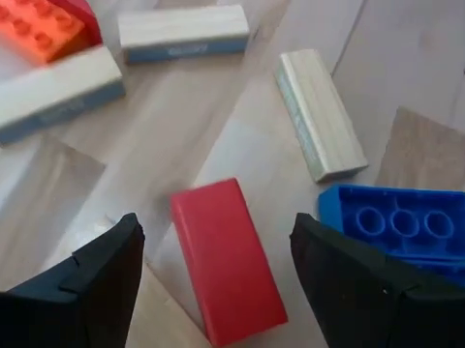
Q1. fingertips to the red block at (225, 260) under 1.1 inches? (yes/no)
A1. Yes.

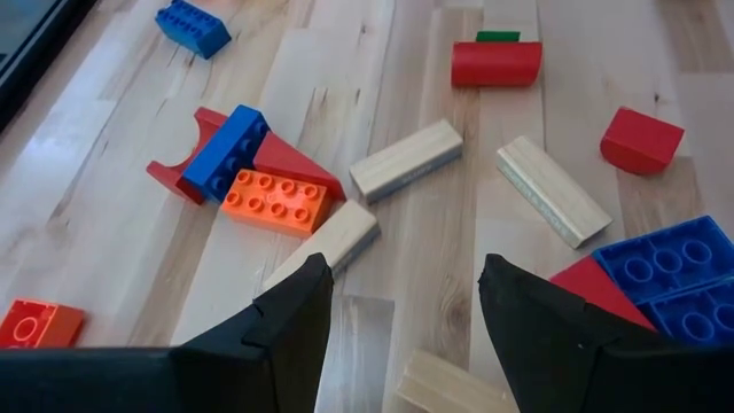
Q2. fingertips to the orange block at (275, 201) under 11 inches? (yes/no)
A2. Yes.

